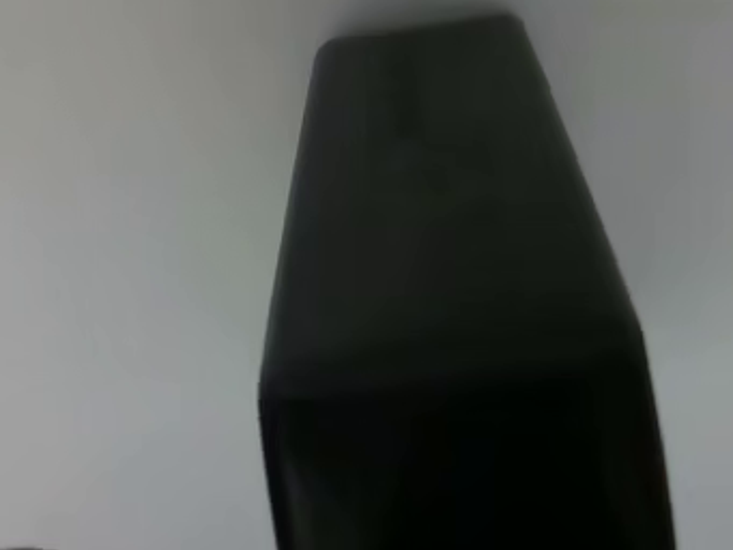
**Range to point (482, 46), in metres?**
0.190 m

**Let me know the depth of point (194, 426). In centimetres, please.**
23.4 cm

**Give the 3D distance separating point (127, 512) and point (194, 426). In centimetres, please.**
2.2 cm

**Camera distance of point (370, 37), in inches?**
8.0 in

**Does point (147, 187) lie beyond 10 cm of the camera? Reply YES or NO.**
YES

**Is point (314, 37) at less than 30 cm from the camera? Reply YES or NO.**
YES

